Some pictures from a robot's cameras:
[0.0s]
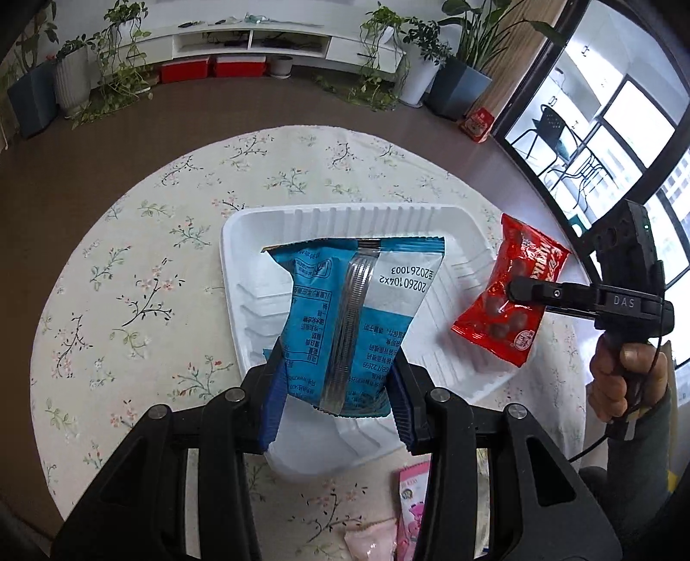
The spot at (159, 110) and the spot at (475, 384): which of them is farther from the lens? the spot at (159, 110)
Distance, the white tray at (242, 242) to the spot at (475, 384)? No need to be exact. approximately 23 cm
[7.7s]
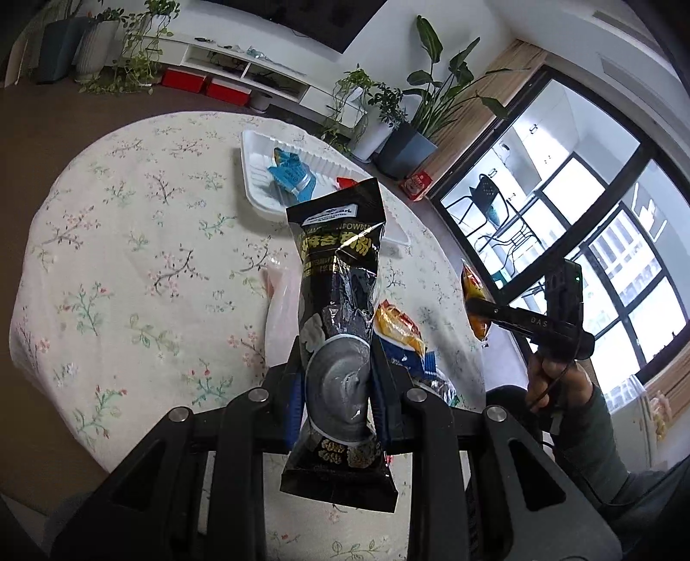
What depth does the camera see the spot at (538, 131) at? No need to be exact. approximately 232 cm
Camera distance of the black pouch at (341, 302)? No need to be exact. approximately 11 cm
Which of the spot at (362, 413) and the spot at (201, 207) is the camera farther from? the spot at (201, 207)
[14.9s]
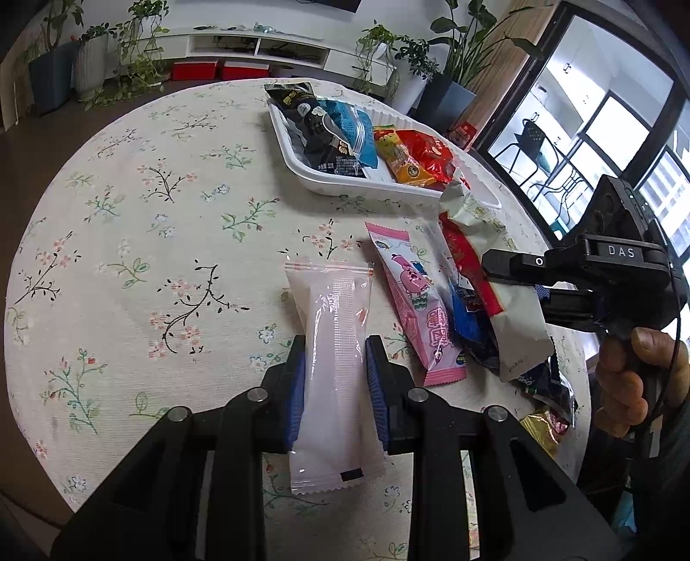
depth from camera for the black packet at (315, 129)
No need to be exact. approximately 21 cm
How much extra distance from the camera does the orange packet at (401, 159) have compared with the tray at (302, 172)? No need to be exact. approximately 9 cm
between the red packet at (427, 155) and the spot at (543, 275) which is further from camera the red packet at (427, 155)
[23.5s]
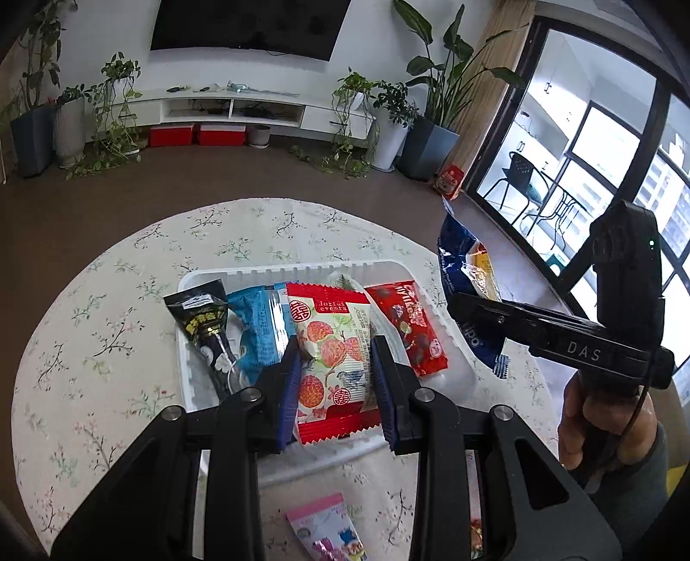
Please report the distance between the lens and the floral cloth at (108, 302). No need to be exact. approximately 22 cm
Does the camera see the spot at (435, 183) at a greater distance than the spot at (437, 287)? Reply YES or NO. YES
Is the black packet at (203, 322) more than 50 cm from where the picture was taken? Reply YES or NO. NO
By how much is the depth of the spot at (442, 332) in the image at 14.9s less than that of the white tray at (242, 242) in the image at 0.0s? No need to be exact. 5 cm
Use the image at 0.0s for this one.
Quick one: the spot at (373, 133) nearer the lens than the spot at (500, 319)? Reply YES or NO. NO
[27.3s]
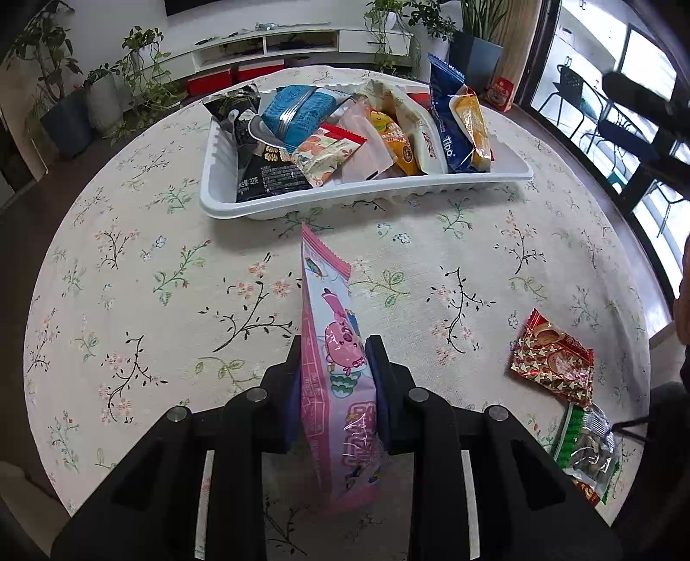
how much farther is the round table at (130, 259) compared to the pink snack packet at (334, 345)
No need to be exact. approximately 6 cm
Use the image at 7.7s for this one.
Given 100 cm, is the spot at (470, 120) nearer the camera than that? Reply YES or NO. NO
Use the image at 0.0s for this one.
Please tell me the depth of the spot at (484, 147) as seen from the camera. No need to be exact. approximately 182 cm
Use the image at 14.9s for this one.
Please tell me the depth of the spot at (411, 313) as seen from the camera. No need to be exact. approximately 16 cm
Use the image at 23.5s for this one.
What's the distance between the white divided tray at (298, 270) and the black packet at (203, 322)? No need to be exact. approximately 13 cm
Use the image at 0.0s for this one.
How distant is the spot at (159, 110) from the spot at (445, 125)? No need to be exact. approximately 201 cm
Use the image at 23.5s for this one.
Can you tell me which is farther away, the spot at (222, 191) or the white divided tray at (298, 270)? the spot at (222, 191)
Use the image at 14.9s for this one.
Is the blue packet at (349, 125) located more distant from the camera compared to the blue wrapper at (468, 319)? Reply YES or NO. YES
